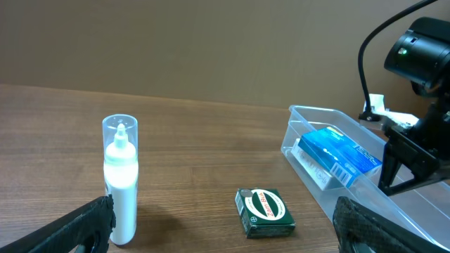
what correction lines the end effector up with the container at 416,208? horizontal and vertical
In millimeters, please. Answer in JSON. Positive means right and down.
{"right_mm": 286, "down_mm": 186}

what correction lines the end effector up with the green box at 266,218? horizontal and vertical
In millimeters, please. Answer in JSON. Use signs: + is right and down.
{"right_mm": 51, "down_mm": 157}

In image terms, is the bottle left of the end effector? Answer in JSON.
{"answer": true}

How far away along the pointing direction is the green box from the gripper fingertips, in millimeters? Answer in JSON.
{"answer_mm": 136}

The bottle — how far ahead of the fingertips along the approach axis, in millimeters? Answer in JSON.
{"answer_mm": 93}

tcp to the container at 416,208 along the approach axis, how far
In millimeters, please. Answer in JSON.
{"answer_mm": 181}

